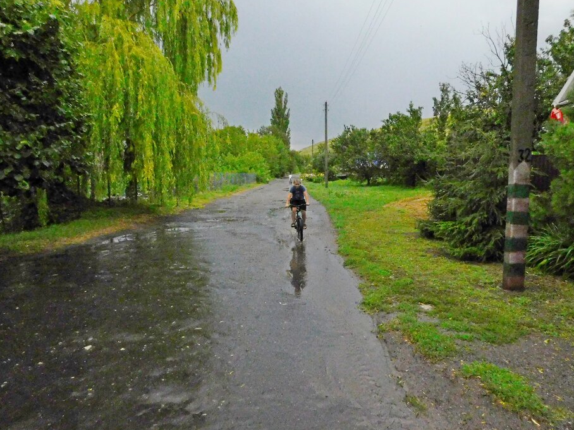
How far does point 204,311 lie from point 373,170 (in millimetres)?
36725

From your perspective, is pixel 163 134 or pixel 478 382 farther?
pixel 163 134

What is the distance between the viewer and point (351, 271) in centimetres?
735

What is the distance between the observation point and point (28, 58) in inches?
302

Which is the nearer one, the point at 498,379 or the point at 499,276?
the point at 498,379

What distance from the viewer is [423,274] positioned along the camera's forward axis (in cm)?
673

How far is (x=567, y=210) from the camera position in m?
6.29

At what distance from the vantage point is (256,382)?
3398 mm

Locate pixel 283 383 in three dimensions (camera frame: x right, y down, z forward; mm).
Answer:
(-29, 1431, 3379)

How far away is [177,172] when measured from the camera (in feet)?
48.9

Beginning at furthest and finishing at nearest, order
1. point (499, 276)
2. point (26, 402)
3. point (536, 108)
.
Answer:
point (536, 108)
point (499, 276)
point (26, 402)

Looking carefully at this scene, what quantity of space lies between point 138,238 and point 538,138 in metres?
11.9

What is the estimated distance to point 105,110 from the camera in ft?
40.2

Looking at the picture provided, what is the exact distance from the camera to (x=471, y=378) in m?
3.34

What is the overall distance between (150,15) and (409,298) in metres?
14.5

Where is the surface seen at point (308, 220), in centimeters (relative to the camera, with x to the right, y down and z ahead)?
(81, 22, 1527)

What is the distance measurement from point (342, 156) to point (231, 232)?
3678cm

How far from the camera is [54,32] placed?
8.07 metres

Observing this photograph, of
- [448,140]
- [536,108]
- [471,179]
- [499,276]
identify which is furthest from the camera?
[536,108]

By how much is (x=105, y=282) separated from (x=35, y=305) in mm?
1193

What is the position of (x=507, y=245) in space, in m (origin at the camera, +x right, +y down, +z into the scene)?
(3.20, 0.44, 5.76)

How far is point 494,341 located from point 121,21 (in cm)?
1402

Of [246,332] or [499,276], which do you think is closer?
[246,332]
